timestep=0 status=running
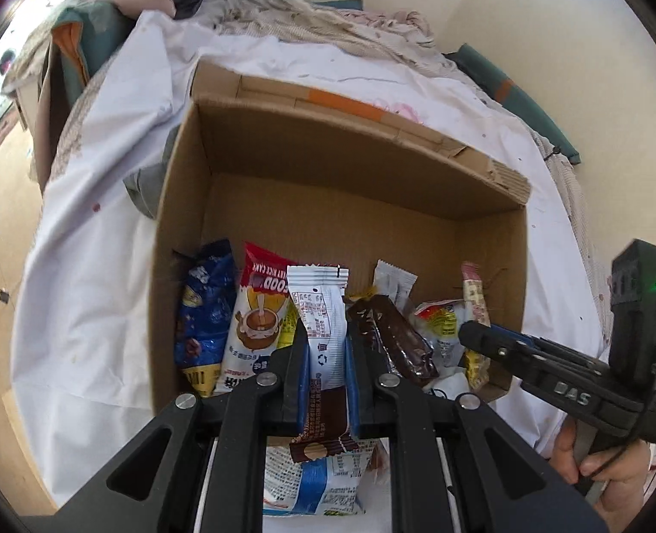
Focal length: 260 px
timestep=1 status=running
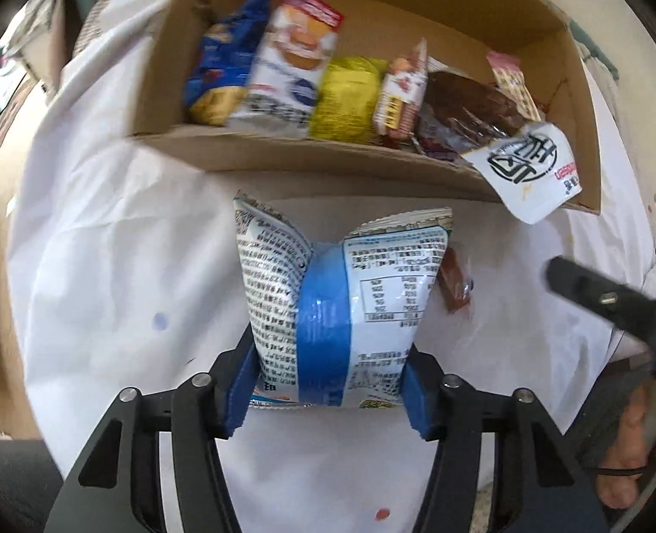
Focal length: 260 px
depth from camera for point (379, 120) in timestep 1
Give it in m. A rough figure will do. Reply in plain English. About 0.12m from the camera.
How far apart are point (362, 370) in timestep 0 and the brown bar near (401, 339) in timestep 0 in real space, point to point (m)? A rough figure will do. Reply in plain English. roughly 0.11m
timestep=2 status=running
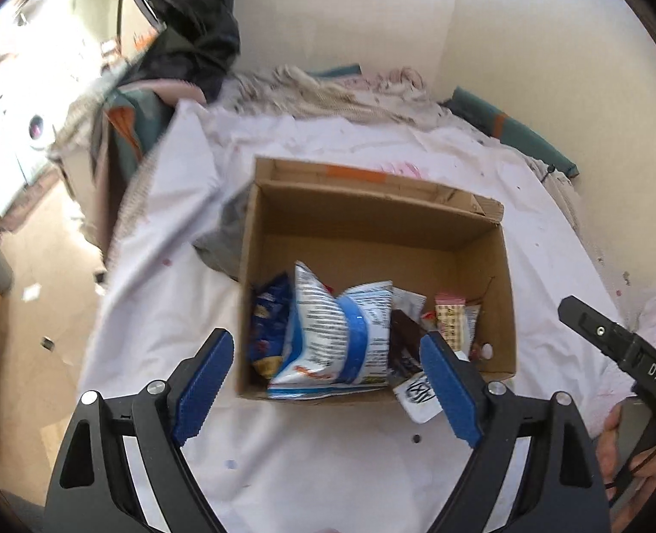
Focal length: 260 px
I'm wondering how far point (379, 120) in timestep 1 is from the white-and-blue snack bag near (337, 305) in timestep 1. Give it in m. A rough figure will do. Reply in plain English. 0.09m or so.
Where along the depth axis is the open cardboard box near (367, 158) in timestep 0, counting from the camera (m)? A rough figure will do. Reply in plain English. Close to 0.18m.
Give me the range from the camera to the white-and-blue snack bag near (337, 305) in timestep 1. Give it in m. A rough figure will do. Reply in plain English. About 0.09m from the camera.
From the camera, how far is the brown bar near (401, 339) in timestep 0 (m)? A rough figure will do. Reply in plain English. Roughly 0.19m.
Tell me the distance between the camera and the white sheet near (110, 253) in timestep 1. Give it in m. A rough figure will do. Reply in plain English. The camera is 0.11m from the white sheet near (110, 253) in timestep 1.
